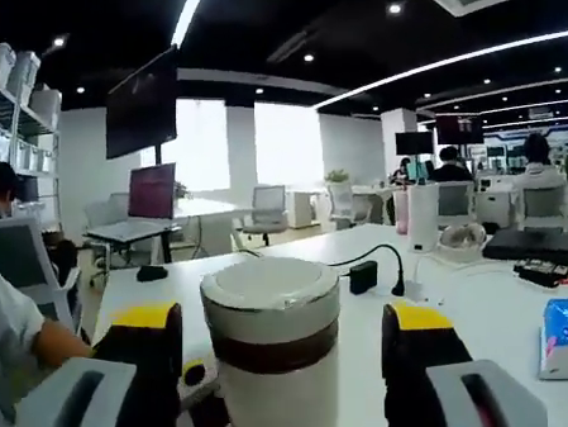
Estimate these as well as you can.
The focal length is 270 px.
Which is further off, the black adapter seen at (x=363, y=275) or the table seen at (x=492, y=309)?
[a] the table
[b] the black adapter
b
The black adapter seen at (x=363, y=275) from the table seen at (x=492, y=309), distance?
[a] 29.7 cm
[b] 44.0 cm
a
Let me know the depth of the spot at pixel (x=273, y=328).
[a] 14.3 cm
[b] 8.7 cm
b
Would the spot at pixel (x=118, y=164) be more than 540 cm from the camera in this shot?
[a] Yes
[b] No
b
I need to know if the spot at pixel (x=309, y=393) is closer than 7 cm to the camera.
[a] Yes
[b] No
b
